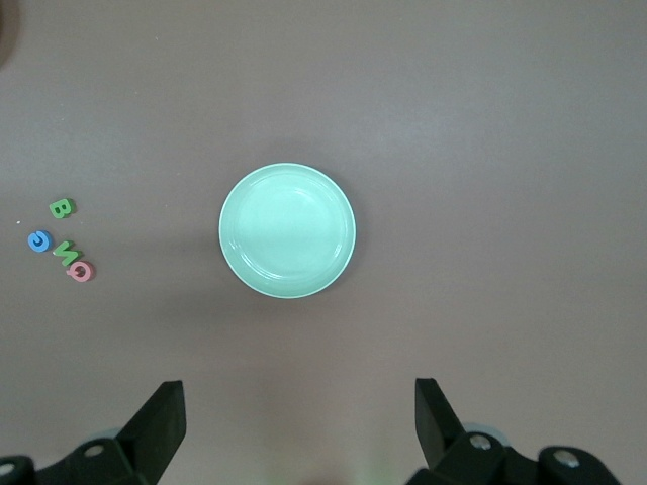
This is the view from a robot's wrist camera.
* **pixel (150, 255) depth estimate (m):** 0.60
* **pixel (513, 314) depth estimate (m):** 0.60
* **pixel (47, 196) depth estimate (m):** 0.59
* **pixel (432, 266) depth estimate (m):** 0.59
* **pixel (129, 221) depth estimate (m):** 0.60
* **pixel (529, 351) depth estimate (m):** 0.61
* **camera range to pixel (249, 85) (m):** 0.56
